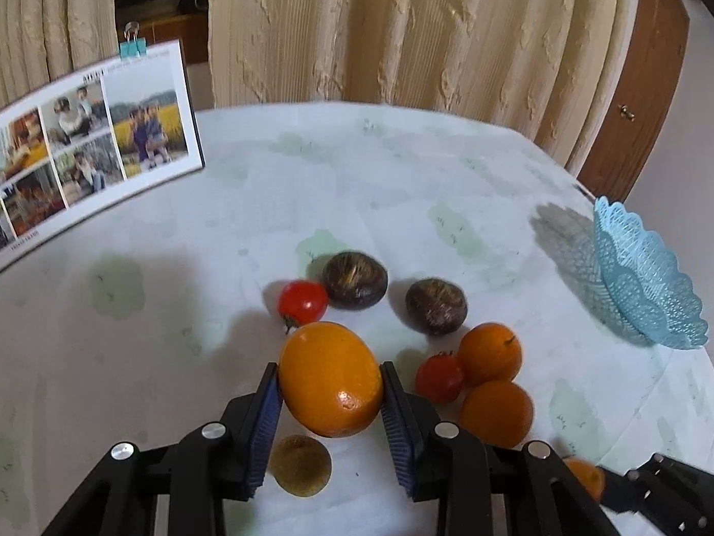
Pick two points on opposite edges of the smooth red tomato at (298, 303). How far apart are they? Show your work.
True size ≈ 3.0 cm
Edges: (276, 310), (327, 294)
Size in the image = √((327 - 276)² + (310 - 294)²) = 53 px
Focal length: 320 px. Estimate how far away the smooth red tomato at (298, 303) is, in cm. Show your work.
Depth = focal length × true size / size in the image = 320 × 3.0 / 53 = 18.1 cm
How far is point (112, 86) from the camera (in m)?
0.188
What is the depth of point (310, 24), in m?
0.401
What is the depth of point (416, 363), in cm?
17.5
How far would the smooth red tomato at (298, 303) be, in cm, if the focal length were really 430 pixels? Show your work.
Depth = focal length × true size / size in the image = 430 × 3.0 / 53 = 24.3 cm
